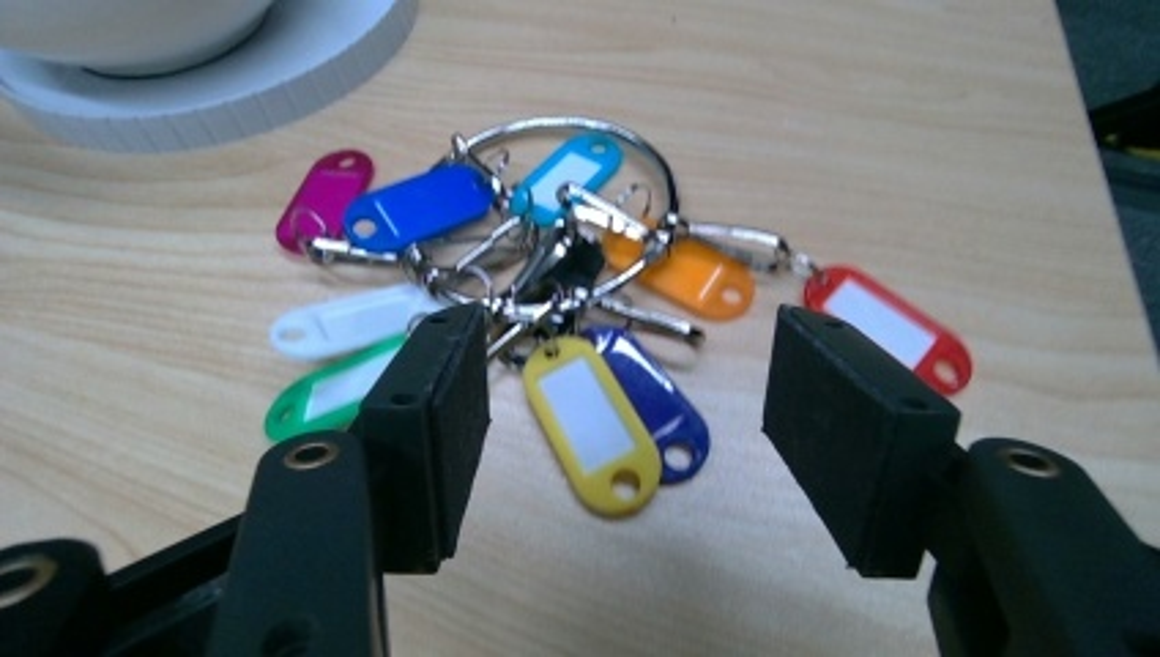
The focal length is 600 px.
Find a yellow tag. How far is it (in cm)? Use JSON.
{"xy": [581, 406], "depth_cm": 14.8}
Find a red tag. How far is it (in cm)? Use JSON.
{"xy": [846, 294], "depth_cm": 16.8}
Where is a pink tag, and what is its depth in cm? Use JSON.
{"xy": [335, 184], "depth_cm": 19.4}
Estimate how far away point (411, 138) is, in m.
0.214
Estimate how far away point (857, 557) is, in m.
0.074
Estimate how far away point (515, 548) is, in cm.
13.6
